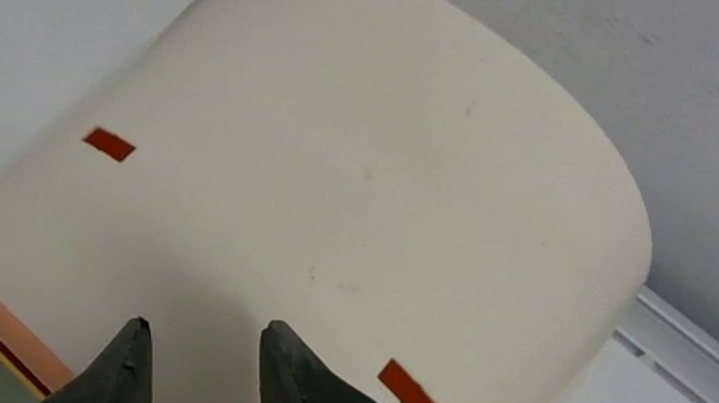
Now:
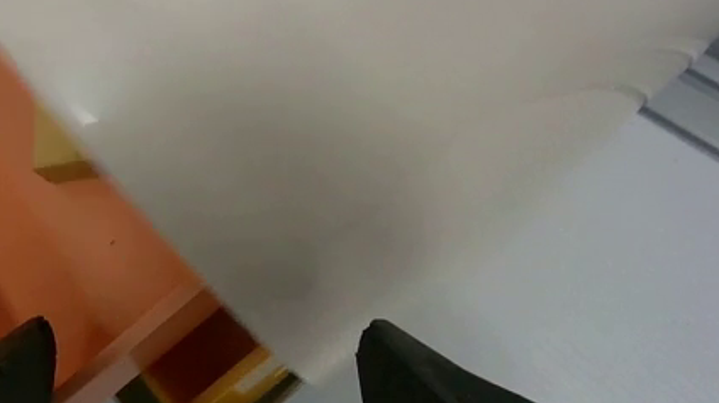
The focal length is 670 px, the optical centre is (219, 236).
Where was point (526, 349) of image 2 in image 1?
out of view
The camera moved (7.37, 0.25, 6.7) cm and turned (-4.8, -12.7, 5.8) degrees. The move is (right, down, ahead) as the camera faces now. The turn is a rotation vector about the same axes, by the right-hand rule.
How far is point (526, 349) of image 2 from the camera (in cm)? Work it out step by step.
In image 1: out of view, so can't triangulate
Depth by eye: about 31.0 cm
